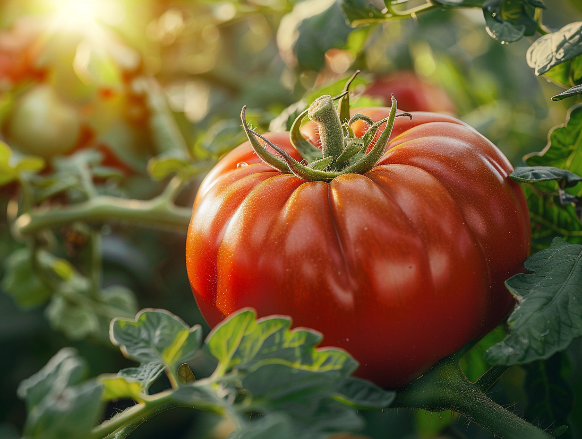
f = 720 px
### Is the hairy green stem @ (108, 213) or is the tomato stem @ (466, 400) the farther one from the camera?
the hairy green stem

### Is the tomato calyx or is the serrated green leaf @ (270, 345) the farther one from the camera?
the tomato calyx

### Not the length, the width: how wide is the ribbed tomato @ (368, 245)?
approx. 10.1 cm

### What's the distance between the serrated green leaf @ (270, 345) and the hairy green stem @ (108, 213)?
approx. 17.4 cm

